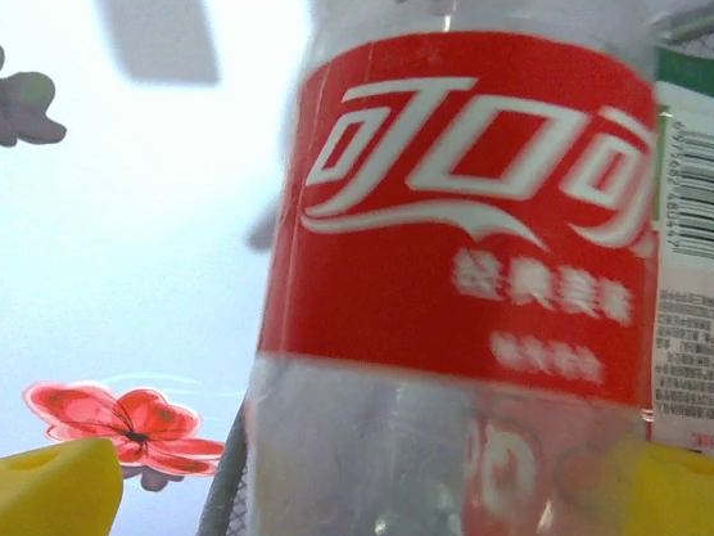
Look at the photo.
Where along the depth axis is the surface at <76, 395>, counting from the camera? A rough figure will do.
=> 10 inches
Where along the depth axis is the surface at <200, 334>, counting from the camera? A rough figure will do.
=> 9 inches
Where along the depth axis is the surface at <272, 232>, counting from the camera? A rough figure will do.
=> 8 inches
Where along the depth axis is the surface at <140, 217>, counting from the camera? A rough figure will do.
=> 8 inches
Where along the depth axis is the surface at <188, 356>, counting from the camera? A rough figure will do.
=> 10 inches
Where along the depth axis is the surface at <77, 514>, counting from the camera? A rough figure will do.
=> 3 inches
